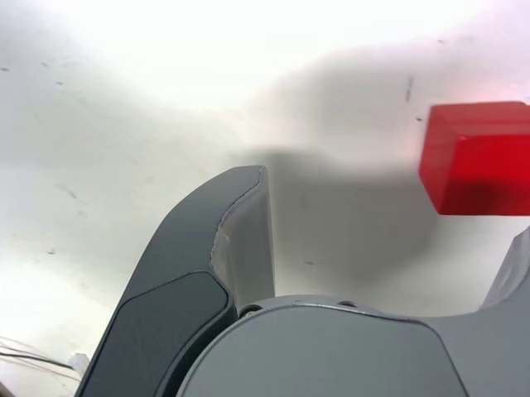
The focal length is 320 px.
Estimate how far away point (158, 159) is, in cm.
20.4
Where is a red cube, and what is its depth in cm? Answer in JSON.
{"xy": [475, 156], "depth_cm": 13.1}
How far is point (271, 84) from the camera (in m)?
0.17
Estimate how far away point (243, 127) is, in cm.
18.3
